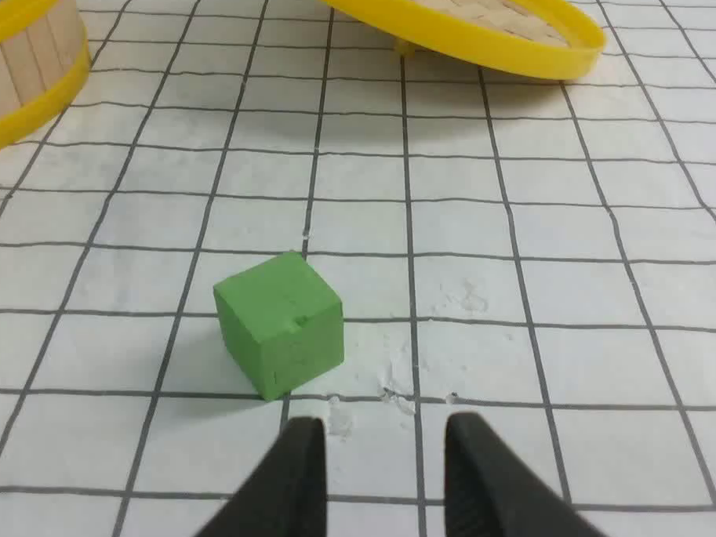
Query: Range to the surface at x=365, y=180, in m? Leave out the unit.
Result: 0.342
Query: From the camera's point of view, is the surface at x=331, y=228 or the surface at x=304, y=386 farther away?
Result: surface at x=331, y=228
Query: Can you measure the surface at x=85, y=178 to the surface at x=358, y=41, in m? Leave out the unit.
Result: 0.194
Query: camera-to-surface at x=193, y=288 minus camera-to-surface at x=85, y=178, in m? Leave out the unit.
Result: -0.053
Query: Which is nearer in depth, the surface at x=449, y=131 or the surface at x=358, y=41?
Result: surface at x=449, y=131
